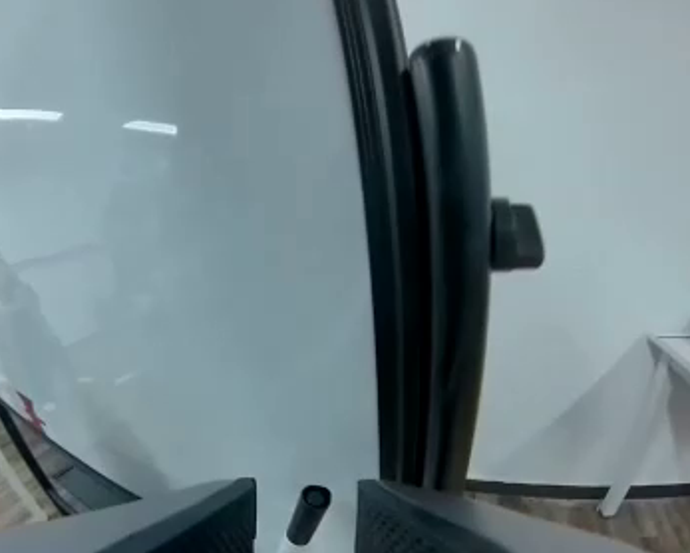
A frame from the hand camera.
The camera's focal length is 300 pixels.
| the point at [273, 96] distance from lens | 116 millimetres |
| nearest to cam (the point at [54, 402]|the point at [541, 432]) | the point at [54, 402] |
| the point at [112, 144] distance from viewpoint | 145 millimetres |
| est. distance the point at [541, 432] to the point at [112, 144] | 1347 millimetres |
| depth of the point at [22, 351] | 269 millimetres |
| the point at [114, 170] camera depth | 149 millimetres |
